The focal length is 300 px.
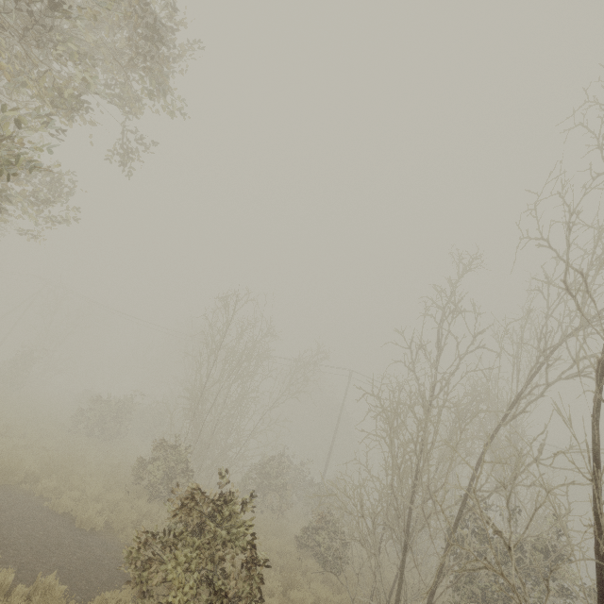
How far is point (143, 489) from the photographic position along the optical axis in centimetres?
1180

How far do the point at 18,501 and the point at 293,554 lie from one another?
9.34 meters

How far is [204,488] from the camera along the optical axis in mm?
16625

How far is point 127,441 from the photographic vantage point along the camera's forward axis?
886 inches

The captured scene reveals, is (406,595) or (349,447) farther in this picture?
(349,447)

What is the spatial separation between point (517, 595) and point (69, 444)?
19031mm

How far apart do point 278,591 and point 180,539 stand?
17.5 ft

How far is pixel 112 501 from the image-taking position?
1048 cm

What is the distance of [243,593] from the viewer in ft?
17.9

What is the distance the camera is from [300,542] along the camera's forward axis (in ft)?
40.4

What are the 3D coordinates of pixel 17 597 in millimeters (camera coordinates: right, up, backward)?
(-4924, -5120, -5227)

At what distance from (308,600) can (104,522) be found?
22.0ft

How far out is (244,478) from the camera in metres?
17.8

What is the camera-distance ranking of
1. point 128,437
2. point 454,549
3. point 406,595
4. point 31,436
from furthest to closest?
point 128,437, point 31,436, point 454,549, point 406,595

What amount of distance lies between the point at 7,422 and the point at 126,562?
618 inches

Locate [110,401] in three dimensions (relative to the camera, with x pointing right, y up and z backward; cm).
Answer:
(-1237, -644, -1955)

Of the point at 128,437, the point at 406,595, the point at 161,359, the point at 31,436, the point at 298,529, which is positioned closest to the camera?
the point at 406,595

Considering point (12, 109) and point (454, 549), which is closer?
point (12, 109)

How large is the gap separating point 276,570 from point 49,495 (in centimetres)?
802

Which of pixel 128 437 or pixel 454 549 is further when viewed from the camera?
pixel 128 437
